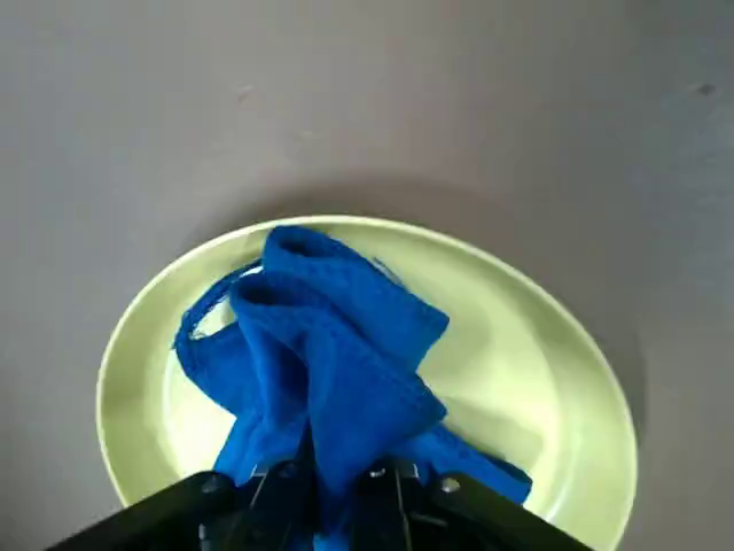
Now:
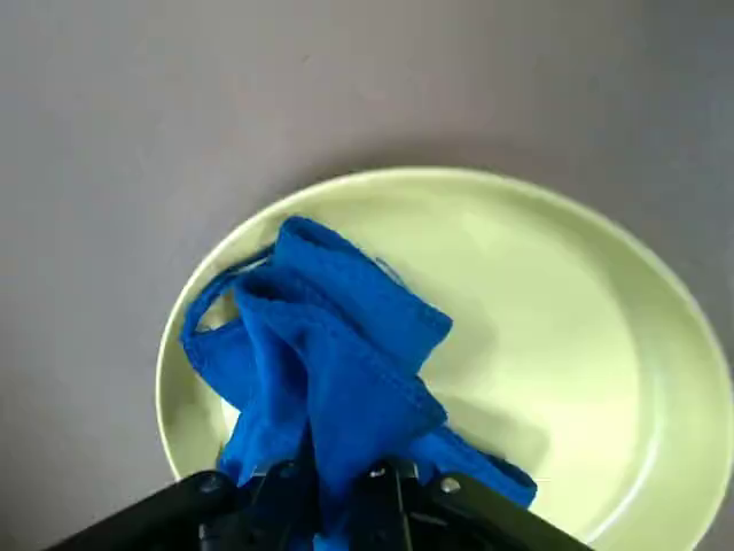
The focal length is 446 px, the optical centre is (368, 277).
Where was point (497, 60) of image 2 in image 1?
[426, 100]
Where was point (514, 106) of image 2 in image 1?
[444, 143]
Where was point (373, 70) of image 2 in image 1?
[308, 108]
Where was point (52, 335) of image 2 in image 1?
[9, 357]
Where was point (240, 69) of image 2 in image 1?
[181, 105]
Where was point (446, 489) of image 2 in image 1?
on the gripper
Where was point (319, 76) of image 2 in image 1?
[257, 112]
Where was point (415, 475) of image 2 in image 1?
on the gripper
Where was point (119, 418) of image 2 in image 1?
[80, 436]
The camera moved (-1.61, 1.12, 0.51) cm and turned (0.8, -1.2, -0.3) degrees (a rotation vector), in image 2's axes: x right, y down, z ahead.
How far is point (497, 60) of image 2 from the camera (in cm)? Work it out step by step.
Match in image 1: (426, 100)
Lens distortion: small
Without the rotation = (426, 100) rotated by (-0.8, 1.2, 0.3) degrees = (436, 107)
Disparity in x = 436 - 497 = -61 px
Pixels from centre = 436 - 368 = 68 px
Depth = (focal length × move right - pixels from centre × move ahead) / disparity = (446 × (-1.61) - 68 × 0.51) / (-61) = (-718.06 - 34.68) / (-61) = -752.74 / (-61) = 12.3 cm
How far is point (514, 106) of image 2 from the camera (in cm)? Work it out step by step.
Match in image 1: (444, 143)
Lens distortion: small
Without the rotation = (444, 143) rotated by (-0.8, 1.2, 0.3) degrees = (454, 150)
Disparity in x = 454 - 514 = -60 px
Pixels from centre = 454 - 368 = 86 px
Depth = (focal length × move right - pixels from centre × move ahead) / disparity = (446 × (-1.61) - 86 × 0.51) / (-60) = (-718.06 - 43.86) / (-60) = -761.92 / (-60) = 12.7 cm
